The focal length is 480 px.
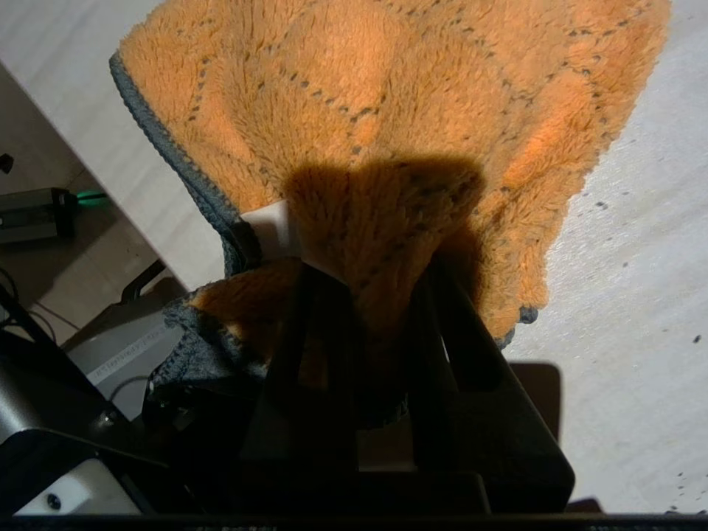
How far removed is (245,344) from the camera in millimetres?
115

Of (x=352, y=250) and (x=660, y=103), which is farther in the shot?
(x=660, y=103)

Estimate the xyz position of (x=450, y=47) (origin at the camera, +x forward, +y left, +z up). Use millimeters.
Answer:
(108, -22, 49)

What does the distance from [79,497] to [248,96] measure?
9.46 inches

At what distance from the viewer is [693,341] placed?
5.74 inches

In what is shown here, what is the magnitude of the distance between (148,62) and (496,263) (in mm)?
98

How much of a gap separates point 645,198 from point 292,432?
0.405 feet

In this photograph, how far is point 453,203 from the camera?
10.7cm

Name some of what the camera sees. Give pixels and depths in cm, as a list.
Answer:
- cloth (380, 111): 10.9 cm

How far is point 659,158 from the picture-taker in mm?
137

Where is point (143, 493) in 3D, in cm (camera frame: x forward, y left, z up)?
(27.2, 12.3, -13.3)

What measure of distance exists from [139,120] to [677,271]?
0.512ft

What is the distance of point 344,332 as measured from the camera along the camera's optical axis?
0.314ft

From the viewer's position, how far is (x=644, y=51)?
0.369 ft

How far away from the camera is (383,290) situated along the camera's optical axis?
10.2 cm

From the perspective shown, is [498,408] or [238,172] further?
[238,172]

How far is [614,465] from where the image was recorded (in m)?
0.153

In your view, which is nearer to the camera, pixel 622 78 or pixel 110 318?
pixel 622 78
